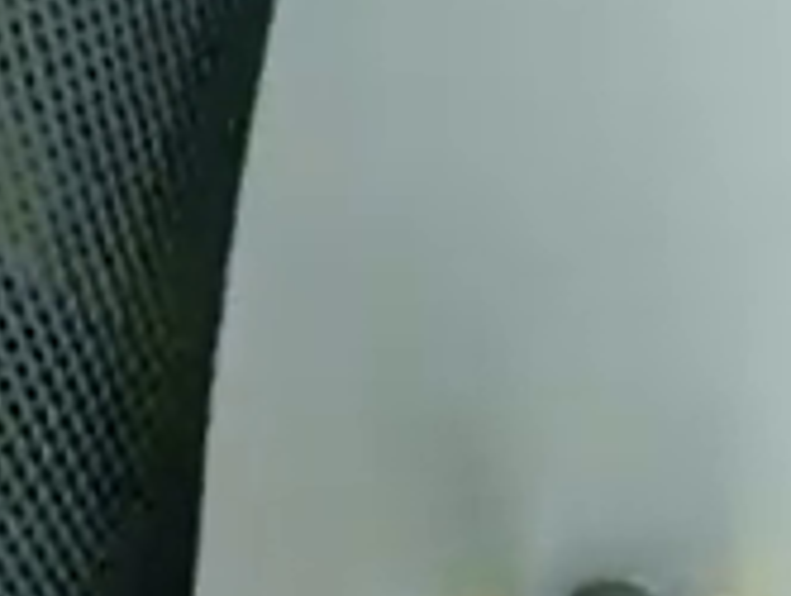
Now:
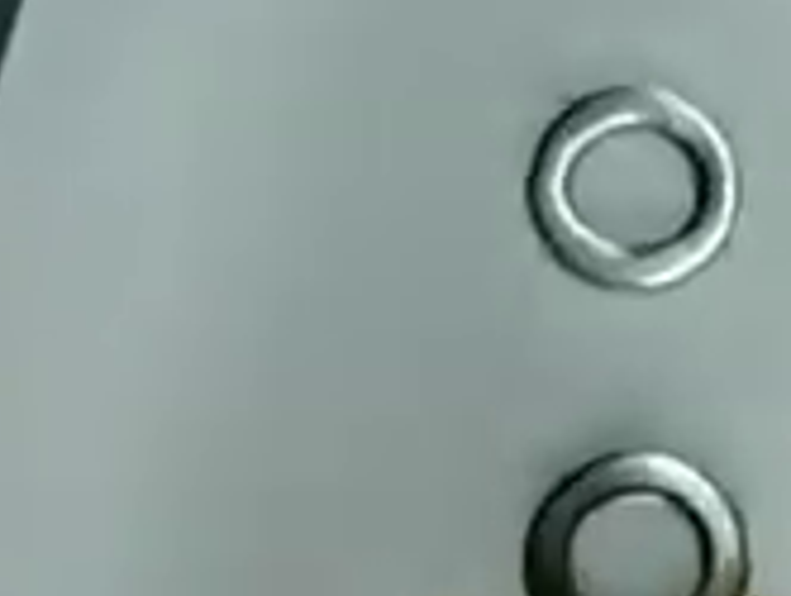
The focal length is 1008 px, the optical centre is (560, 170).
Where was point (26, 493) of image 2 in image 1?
[426, 282]
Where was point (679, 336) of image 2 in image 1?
out of view
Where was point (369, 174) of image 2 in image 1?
out of view
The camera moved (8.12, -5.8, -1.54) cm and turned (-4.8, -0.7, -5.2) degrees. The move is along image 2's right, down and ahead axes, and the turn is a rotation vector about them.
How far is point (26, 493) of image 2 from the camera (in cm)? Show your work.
In image 1: (426, 282)
Lens distortion: too large to triangulate
Estimated depth ≈ 16.2 cm
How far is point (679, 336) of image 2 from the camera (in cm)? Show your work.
In image 1: out of view, so can't triangulate
Estimated depth ≈ 16.8 cm
